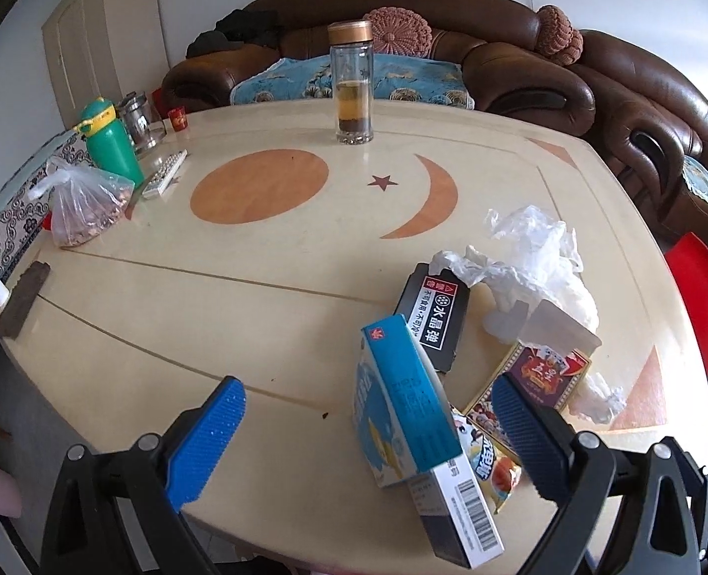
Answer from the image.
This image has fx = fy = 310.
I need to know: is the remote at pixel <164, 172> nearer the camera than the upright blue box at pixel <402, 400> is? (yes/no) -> no
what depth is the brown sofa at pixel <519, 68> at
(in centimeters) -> 71.4 cm
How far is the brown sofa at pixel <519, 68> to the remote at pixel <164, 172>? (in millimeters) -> 1066 mm
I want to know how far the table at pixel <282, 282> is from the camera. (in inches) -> 11.3 in
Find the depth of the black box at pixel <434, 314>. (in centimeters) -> 22.1 cm
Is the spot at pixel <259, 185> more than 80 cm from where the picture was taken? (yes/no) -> no
